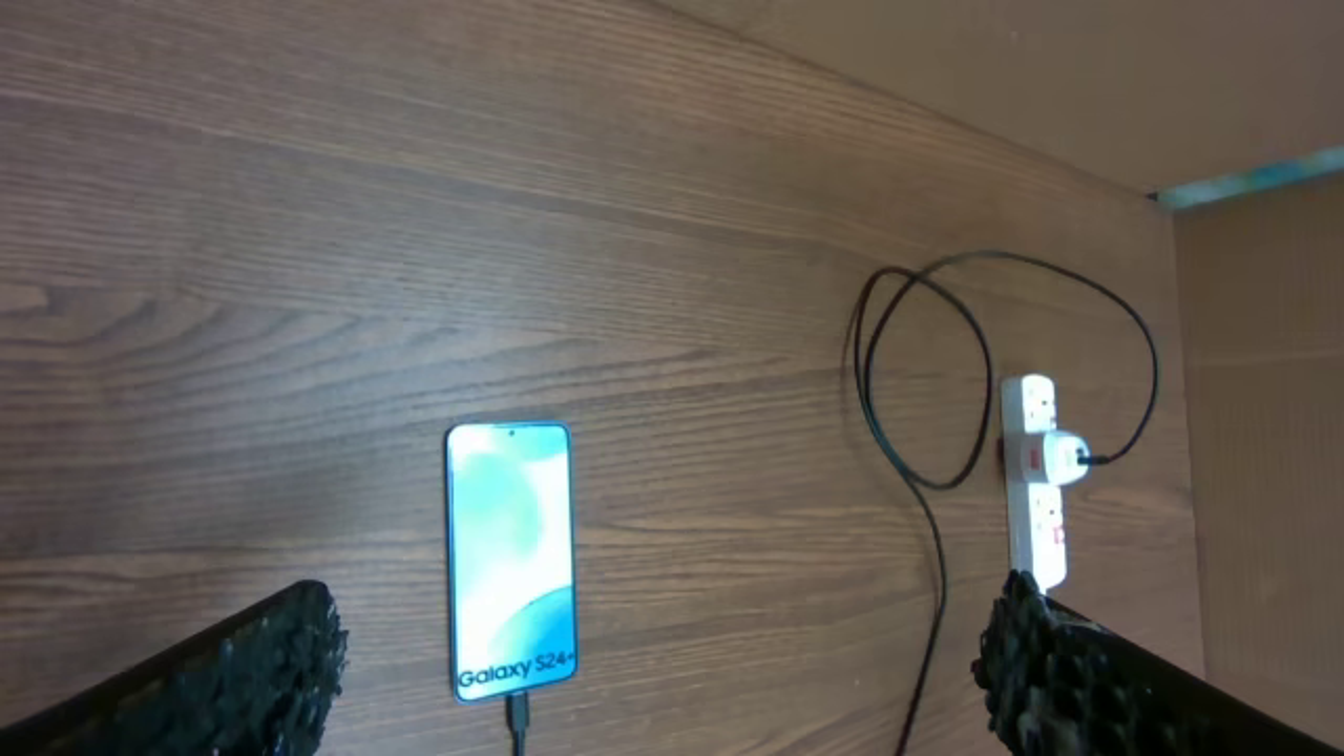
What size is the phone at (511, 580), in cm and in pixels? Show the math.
True size ≈ 15.9 cm
Opposite edges: (507, 423), (515, 691)
Size in pixels = √((515 - 507)² + (691 - 423)²) = 268 px
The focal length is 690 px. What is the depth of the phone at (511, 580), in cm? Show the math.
Distance = focal length · true size / size in pixels = 690 · 15.9 / 268 = 40.9 cm
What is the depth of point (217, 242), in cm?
34.9
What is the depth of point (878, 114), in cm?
62.7
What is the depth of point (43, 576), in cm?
30.4
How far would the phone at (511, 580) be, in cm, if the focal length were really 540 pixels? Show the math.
Distance = focal length · true size / size in pixels = 540 · 15.9 / 268 = 32.0 cm
